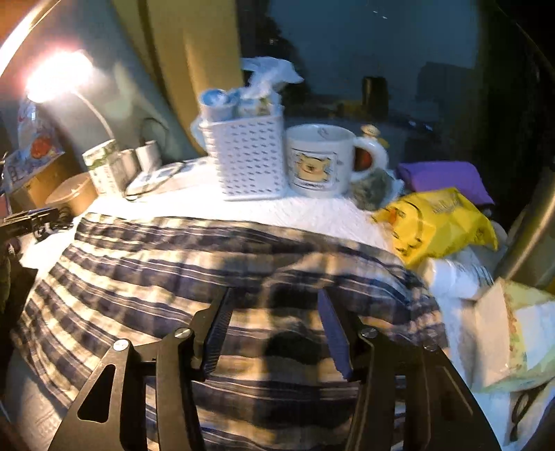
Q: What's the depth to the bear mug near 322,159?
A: 9.5 inches.
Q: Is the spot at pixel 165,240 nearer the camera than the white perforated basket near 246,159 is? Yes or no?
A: Yes.
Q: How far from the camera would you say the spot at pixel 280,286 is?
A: 6.0 inches.
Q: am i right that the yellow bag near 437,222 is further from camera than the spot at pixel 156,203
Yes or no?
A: No.
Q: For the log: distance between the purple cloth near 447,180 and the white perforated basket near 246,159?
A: 12.3 inches.
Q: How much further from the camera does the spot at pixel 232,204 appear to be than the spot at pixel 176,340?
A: 8.6 inches.
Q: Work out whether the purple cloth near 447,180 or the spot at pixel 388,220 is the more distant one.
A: The purple cloth near 447,180.
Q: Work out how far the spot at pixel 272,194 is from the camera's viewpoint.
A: 11.2 inches.
